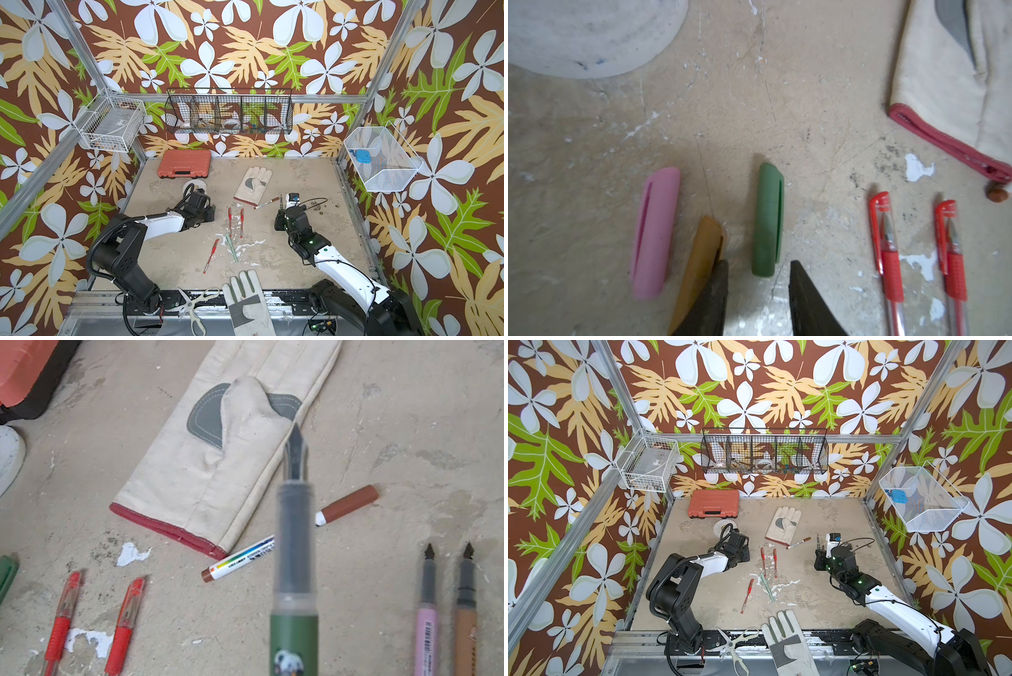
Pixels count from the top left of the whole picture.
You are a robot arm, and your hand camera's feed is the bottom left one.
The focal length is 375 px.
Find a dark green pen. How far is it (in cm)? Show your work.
Position in the image: (292, 647)
Endpoints: (269, 640), (318, 640)
Size in the image = 318 - 269 = 49 px
True size ≈ 1.1 cm
Depth = focal length × true size / size in the image = 375 × 1.1 / 49 = 8.4 cm
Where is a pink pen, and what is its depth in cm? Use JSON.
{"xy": [424, 664], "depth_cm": 20.8}
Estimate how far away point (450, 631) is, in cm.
22.2
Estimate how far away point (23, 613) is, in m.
0.31
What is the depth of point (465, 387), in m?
0.31
